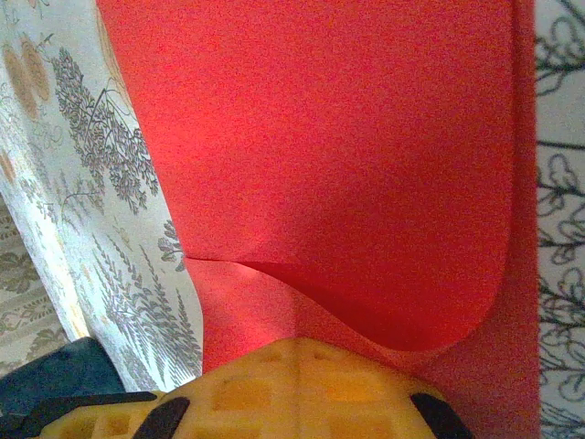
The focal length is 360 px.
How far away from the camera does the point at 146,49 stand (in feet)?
0.305

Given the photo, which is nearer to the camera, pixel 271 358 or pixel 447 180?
pixel 447 180

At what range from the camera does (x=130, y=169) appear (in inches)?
5.15

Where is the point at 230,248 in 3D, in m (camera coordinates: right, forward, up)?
(-0.018, 0.100, -0.008)

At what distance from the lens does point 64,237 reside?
26.9 centimetres

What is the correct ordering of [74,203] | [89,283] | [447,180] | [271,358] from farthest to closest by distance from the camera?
[89,283], [74,203], [271,358], [447,180]

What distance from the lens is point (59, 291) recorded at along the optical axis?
0.413 meters

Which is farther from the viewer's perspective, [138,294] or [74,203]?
[74,203]

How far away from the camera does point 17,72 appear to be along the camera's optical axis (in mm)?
192

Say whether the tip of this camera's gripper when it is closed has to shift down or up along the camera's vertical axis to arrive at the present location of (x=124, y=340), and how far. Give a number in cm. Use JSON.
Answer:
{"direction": "down", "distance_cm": 5.1}

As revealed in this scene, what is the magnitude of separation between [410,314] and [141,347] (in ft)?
0.683

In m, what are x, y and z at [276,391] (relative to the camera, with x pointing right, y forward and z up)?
(-0.003, 0.066, -0.032)

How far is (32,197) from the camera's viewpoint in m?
0.307

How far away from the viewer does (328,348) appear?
3.21 inches

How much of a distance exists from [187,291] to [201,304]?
1.4 cm

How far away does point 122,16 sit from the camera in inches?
3.74

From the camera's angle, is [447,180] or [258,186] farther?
[258,186]

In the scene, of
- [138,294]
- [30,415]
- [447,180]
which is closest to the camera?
[447,180]

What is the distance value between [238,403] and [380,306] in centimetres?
3.4

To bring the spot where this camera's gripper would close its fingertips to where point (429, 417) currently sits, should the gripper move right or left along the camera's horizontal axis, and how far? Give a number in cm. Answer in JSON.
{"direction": "right", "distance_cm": 2.0}

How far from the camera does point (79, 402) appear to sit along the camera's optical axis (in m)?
0.125

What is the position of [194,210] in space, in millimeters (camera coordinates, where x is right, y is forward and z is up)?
(-30, 107, 3)

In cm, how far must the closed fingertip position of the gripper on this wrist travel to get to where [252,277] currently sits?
2.4

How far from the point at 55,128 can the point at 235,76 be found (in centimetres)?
15.4

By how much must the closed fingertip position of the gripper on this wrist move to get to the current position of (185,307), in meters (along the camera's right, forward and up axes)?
(-0.045, 0.050, 0.000)

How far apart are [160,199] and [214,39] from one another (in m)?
0.064
